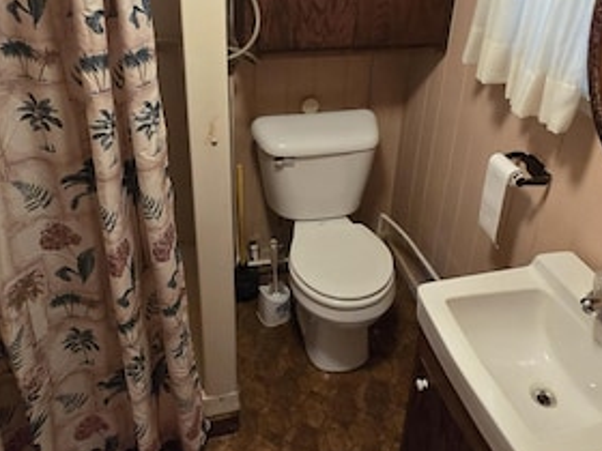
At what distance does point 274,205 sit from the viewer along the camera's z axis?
216cm

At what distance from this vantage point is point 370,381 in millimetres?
2156

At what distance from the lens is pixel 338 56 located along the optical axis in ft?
6.90

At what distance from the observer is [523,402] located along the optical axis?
1.33m

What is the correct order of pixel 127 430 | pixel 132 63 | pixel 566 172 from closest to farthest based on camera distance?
pixel 132 63 → pixel 566 172 → pixel 127 430

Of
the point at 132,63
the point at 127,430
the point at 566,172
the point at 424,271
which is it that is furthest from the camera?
the point at 424,271

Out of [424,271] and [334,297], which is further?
[424,271]

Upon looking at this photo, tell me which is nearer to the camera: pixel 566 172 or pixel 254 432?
pixel 566 172

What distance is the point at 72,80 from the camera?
1.22 metres

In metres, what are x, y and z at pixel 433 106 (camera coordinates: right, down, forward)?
(0.51, -0.46, 2.09)

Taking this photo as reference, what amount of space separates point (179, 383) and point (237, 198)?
2.66ft

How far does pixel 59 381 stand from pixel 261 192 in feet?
3.31

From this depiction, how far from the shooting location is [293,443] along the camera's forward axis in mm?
1955

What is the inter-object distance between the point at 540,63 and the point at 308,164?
906 mm

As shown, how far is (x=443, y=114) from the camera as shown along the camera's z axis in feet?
6.62

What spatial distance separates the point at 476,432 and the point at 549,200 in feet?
2.09

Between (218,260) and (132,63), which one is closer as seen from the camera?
(132,63)

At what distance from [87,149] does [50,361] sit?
62cm

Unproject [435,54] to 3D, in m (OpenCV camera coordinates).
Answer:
(0.51, -0.65, 2.02)

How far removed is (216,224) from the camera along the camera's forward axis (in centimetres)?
149

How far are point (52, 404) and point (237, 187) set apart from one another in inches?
37.1

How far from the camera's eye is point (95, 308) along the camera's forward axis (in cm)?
156

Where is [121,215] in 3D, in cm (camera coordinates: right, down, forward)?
(-40, -3, 133)
